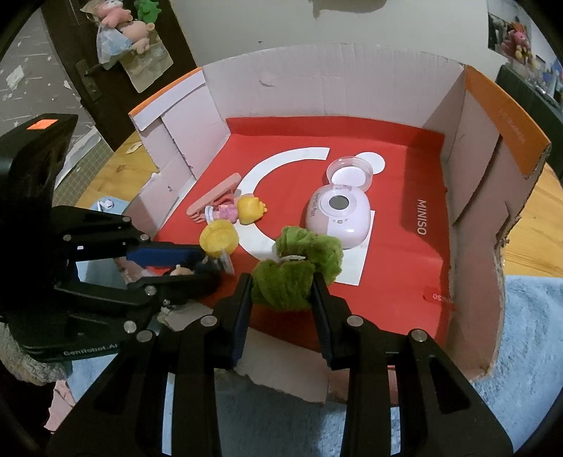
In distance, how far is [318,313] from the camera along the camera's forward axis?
88 mm

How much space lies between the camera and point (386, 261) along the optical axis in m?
0.134

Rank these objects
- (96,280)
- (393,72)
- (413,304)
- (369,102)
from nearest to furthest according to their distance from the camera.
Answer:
(413,304)
(393,72)
(369,102)
(96,280)

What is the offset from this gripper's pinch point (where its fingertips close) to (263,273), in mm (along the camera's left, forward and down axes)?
(10, -19, -11)

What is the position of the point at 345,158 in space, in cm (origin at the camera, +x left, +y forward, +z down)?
(-6.1, 18.9, -6.2)

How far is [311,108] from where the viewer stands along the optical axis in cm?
20.4

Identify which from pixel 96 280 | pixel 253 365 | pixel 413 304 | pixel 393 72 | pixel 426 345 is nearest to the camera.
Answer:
pixel 426 345

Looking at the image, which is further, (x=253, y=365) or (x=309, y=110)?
(x=309, y=110)

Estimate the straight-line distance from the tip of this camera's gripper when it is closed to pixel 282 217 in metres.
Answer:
0.065

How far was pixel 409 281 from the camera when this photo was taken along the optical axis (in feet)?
0.394

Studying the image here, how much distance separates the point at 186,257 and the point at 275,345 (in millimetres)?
88

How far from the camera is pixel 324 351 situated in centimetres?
7.4

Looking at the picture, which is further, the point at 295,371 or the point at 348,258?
the point at 348,258

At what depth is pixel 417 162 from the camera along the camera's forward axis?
0.572ft

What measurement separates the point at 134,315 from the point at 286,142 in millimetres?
221

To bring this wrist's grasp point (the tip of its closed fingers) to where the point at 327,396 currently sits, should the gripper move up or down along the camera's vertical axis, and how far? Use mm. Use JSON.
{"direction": "down", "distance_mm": 29}

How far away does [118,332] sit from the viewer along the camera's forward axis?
0.073 meters

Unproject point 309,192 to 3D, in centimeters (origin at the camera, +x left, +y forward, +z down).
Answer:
(-2.6, 18.9, -2.8)

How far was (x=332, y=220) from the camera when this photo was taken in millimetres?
137

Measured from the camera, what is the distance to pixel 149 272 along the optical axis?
0.154 metres

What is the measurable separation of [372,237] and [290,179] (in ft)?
0.312

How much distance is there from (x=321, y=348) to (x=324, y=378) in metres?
0.017

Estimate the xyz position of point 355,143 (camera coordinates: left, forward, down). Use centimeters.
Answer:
(-8.0, 20.8, -8.5)

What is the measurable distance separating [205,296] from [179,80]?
0.709 feet

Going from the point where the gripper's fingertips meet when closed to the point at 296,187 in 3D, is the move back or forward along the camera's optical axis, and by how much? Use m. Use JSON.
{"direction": "forward", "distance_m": 0.065}

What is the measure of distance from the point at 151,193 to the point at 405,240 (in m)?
0.230

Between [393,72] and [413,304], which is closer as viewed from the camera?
[413,304]
